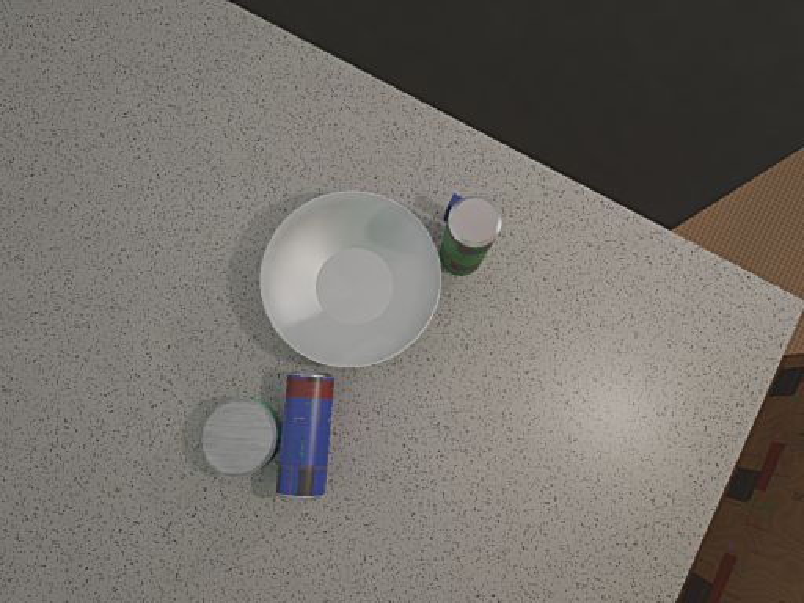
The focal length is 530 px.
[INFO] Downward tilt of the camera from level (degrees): 79
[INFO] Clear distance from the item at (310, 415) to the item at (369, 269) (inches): 0.4
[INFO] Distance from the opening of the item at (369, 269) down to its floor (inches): 1.9
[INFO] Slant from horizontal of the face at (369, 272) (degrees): 0
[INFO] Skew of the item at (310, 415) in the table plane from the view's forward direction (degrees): 2
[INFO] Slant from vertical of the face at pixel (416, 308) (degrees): 49
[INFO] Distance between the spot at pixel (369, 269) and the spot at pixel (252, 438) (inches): 9.3
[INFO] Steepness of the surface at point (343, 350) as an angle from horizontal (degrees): 41
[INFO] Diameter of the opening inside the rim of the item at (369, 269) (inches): 7.9
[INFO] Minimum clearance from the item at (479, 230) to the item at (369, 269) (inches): 0.3
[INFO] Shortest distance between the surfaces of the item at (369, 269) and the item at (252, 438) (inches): 2.9
